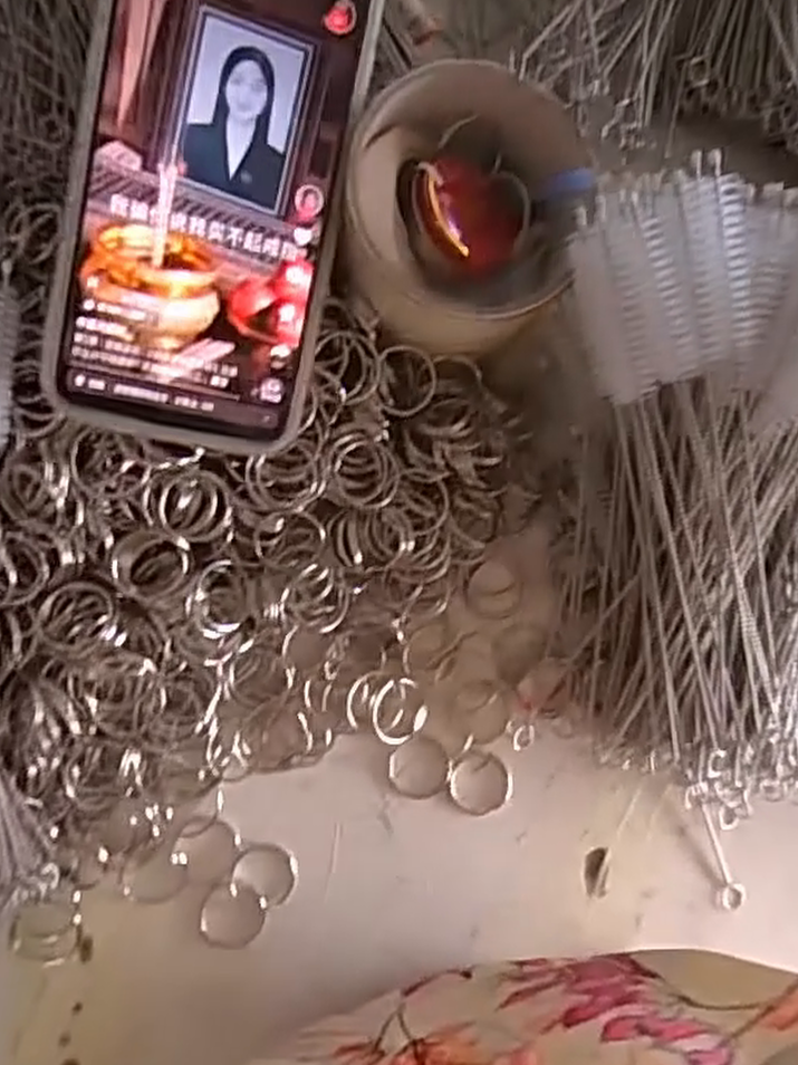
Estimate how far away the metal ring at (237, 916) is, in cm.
32.3
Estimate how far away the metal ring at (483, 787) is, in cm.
34.2
